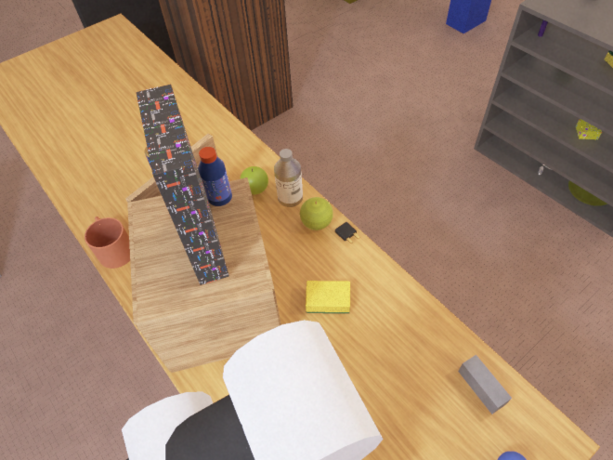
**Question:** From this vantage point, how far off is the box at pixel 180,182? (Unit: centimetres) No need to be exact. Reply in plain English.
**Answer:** The box at pixel 180,182 lies at roughly 68 cm from the camera.

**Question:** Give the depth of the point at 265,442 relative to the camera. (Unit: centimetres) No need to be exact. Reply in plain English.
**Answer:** The point at 265,442 sits 41 cm from the camera.

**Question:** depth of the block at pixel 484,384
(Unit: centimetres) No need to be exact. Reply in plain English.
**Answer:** Seen from the camera, the block at pixel 484,384 lies at a depth of 95 cm.

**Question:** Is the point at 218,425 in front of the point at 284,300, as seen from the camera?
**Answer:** yes

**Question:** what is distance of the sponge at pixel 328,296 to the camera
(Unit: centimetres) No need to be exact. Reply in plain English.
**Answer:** The range from the camera to the sponge at pixel 328,296 is 109 cm.

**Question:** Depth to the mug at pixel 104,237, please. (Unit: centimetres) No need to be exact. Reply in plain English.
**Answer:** The mug at pixel 104,237 is at a depth of 122 cm.

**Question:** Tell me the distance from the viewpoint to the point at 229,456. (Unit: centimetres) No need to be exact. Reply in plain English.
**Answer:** The point at 229,456 lies at roughly 46 cm from the camera.

